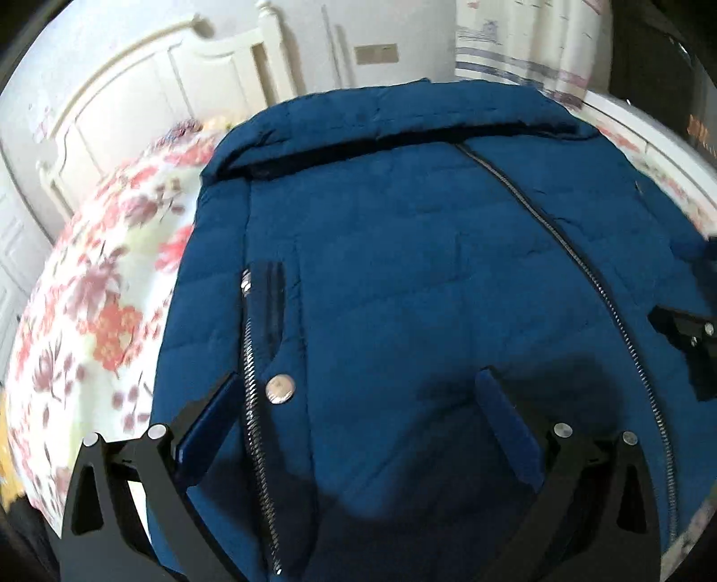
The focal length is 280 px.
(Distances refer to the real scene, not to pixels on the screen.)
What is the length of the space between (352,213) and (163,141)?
0.955 m

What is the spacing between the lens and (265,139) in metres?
0.231

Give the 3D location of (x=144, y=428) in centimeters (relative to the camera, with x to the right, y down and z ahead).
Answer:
(-14.4, 8.8, 12.5)

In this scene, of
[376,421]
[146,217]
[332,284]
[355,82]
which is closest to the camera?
[376,421]

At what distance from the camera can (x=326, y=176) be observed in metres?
0.224

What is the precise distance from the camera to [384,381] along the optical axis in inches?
4.41

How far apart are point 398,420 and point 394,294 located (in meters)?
0.062

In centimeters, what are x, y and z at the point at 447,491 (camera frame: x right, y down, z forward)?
(3.2, 7.3, 8.0)

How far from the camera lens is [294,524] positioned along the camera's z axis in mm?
81

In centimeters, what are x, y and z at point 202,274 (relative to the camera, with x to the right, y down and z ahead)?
(-11.3, -1.5, 17.4)

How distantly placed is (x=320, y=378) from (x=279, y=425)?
0.028m

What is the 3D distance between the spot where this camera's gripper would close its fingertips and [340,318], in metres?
0.026

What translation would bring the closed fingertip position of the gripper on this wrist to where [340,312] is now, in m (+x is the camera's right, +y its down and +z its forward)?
(-0.010, -0.027, 0.006)

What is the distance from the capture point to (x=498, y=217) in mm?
162

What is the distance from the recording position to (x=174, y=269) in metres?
0.213

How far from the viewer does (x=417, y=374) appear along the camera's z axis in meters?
0.111

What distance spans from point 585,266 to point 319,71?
3.886ft

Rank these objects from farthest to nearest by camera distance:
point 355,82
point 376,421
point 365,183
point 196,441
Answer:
point 355,82 → point 365,183 → point 376,421 → point 196,441

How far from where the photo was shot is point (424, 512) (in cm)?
7.7

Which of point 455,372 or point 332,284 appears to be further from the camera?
point 332,284

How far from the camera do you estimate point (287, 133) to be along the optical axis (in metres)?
0.233

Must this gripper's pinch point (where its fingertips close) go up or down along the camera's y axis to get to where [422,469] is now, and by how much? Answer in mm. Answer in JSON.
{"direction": "down", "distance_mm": 31}

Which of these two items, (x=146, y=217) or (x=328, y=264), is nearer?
(x=328, y=264)

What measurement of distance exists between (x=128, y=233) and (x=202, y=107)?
1.018 m

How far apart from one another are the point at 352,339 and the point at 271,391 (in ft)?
0.149

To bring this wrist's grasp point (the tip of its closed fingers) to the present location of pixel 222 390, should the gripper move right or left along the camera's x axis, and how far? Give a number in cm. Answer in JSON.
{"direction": "left", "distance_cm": 5.2}

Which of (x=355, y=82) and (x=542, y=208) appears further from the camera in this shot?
(x=355, y=82)
